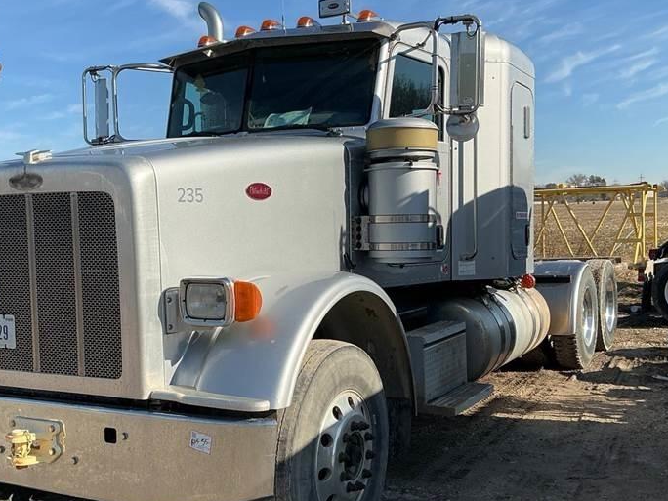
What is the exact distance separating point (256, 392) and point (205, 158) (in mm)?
1118

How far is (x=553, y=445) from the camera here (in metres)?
5.56

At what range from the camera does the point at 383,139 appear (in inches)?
174

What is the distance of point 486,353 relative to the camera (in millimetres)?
5893

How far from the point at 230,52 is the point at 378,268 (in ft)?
6.12

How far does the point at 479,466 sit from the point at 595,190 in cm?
1328

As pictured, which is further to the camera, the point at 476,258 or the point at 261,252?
the point at 476,258

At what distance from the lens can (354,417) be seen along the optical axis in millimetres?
3717

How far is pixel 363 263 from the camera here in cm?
461

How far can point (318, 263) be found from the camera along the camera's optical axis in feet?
13.6

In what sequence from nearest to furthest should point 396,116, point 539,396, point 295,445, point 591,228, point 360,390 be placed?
point 295,445 < point 360,390 < point 396,116 < point 539,396 < point 591,228

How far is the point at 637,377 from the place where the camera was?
7860 mm

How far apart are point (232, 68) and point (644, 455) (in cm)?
392

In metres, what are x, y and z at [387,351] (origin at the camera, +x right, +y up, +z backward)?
(0.31, -0.59, -4.38)

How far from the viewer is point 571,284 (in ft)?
26.9

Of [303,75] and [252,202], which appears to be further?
[303,75]

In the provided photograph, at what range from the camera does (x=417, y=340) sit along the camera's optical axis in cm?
468

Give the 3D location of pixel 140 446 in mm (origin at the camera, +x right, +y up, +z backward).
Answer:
(-809, -819, -3083)

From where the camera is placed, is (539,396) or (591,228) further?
(591,228)

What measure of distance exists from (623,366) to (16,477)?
22.7 feet

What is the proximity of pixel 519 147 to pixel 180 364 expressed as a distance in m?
4.28

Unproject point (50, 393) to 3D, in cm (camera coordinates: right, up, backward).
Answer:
(-129, -65, -336)

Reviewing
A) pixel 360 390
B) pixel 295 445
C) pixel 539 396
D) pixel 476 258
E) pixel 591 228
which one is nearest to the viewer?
pixel 295 445
